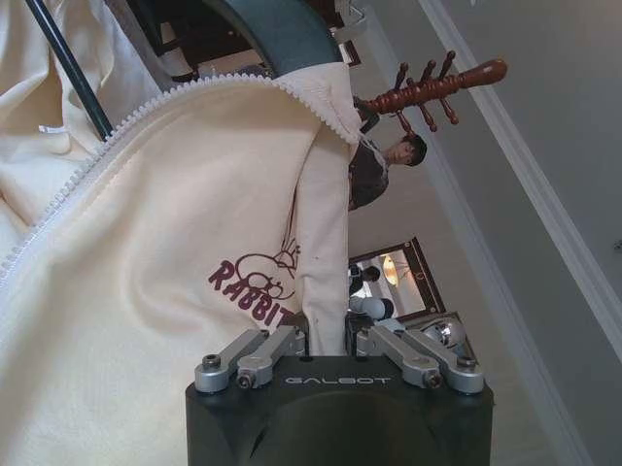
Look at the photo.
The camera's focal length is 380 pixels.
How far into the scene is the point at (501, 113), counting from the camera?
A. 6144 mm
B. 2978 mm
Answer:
B
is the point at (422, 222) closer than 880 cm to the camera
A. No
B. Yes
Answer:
B
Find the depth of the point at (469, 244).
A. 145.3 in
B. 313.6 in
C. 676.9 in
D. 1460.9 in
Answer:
A
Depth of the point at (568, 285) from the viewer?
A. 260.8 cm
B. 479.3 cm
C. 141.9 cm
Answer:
A
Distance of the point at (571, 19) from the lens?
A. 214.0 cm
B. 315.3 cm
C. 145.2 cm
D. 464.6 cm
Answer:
A
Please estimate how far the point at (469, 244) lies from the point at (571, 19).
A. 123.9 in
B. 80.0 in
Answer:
B
